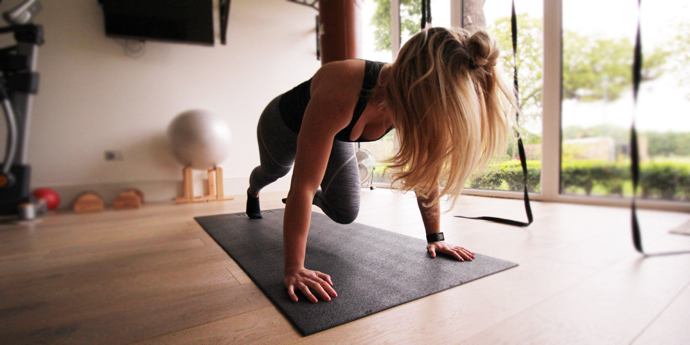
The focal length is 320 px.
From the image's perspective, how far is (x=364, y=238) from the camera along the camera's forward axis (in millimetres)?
1307

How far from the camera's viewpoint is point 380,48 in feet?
10.8

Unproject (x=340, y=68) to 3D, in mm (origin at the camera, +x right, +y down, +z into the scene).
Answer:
(-13, -271, 839)

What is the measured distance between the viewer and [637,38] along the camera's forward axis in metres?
0.29

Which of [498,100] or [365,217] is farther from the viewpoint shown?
[365,217]

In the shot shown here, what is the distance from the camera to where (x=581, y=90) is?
332 millimetres

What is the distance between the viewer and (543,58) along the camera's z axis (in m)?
1.17

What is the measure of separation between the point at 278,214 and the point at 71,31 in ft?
7.36

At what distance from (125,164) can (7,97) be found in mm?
810

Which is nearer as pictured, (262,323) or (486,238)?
(262,323)

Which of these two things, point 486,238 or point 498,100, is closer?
point 498,100

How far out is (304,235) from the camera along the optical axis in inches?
31.2

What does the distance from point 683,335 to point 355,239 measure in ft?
3.03

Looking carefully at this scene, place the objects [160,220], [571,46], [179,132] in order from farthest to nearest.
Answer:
[179,132] → [160,220] → [571,46]

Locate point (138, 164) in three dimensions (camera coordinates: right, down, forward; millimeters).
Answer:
(-1720, -69, 2678)

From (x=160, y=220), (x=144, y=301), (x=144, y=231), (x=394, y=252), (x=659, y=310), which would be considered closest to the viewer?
(x=659, y=310)

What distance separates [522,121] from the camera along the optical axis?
1020 mm

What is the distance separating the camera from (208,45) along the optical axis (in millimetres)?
2861

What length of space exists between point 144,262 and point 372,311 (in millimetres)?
851

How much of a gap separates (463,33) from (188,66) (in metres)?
2.77

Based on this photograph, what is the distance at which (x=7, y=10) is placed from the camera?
2250 mm

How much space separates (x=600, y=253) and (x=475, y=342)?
2.43ft

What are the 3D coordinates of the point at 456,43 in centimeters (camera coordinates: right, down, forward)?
(26, -29, 73)
